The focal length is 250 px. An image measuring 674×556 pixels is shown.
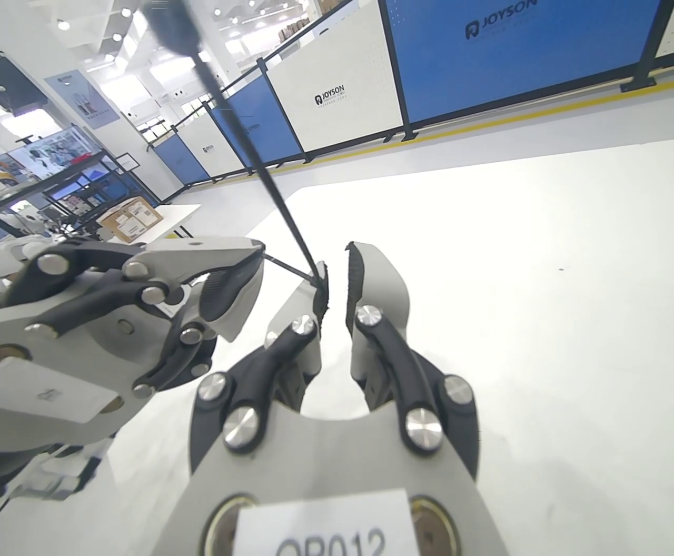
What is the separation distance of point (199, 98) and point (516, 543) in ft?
19.114

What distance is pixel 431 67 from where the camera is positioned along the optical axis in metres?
1.837

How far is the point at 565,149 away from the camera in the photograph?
1.285 meters

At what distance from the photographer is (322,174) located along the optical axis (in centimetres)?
238.8

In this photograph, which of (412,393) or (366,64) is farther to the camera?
(366,64)

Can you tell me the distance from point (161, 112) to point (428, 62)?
483.0 cm

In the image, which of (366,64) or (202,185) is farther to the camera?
(202,185)

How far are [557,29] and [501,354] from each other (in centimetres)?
224.5

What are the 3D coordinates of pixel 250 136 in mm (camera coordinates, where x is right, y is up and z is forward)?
(-1202, 1735, 3139)

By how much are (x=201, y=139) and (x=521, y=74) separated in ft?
12.998

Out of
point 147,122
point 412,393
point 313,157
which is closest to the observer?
point 412,393

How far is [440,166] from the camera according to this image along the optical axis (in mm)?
1639

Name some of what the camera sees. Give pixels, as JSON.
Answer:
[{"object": "black zip tie", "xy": [245, 139]}]

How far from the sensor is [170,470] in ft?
0.723

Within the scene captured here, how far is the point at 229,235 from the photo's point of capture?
88.57 inches

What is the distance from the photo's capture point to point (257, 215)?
7.529 feet

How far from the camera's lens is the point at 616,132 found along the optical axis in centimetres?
121.9

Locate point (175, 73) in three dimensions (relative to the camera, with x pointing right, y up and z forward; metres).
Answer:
(-2.940, 3.410, 4.152)
